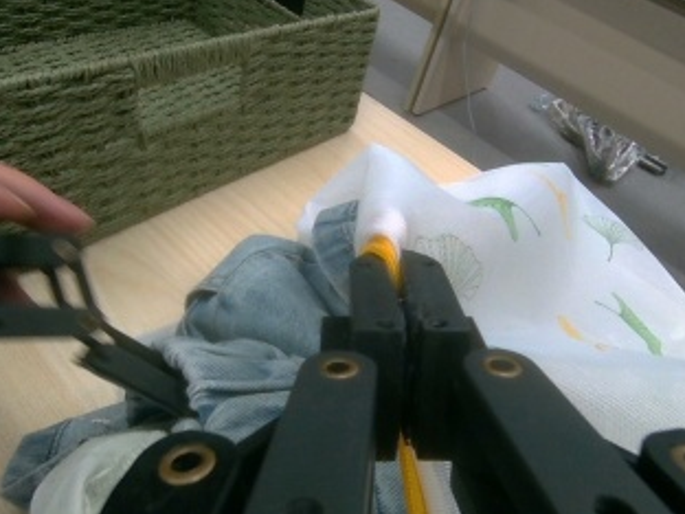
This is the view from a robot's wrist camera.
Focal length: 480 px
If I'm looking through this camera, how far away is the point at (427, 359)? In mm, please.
Maybe 78 mm.
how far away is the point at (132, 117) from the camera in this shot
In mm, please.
I'd estimate 291 mm.
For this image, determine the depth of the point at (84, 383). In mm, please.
The point at (84, 383) sits about 259 mm away.
